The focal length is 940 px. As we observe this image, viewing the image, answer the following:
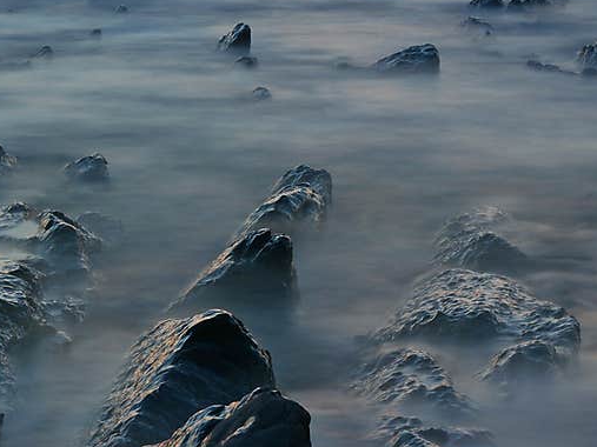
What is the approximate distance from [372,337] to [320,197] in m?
3.55

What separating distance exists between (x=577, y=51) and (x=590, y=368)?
64.6ft

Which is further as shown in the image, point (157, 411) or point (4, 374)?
point (4, 374)

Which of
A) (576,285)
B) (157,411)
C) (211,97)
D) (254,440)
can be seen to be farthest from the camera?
(211,97)

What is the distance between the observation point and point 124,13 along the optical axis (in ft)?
105

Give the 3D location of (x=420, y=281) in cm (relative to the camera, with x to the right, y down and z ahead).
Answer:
(115, 55, 874)

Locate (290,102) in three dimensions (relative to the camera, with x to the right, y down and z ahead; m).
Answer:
(-0.16, -2.36, 18.52)

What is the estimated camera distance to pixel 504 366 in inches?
252

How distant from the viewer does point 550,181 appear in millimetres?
12949

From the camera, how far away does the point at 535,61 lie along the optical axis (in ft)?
75.8

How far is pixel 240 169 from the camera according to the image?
13721mm

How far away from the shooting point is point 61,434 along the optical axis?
234 inches

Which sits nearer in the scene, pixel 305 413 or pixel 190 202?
pixel 305 413

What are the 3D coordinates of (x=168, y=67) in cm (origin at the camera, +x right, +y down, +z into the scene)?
(-309, -372, 2264)

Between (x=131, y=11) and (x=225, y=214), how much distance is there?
22880mm

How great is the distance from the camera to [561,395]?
625 centimetres

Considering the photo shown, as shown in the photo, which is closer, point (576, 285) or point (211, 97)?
point (576, 285)

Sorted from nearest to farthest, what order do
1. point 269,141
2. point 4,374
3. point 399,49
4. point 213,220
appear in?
1. point 4,374
2. point 213,220
3. point 269,141
4. point 399,49

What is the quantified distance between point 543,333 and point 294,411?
3542 mm

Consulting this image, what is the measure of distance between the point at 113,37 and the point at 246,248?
20742 millimetres

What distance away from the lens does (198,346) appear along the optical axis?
17.8 feet

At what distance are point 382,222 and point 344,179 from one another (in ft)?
7.27

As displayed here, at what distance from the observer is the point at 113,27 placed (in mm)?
29125
